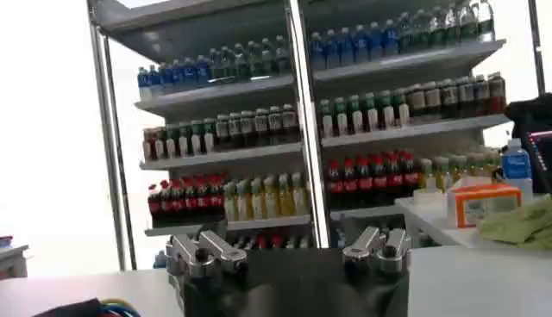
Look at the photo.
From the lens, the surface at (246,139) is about 149.6 cm away.
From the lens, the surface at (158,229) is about 149.8 cm away.
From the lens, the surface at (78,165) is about 233.8 cm away.
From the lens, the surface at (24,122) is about 240.3 cm away.
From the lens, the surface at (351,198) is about 139.3 cm away.
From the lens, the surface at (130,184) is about 225.3 cm away.
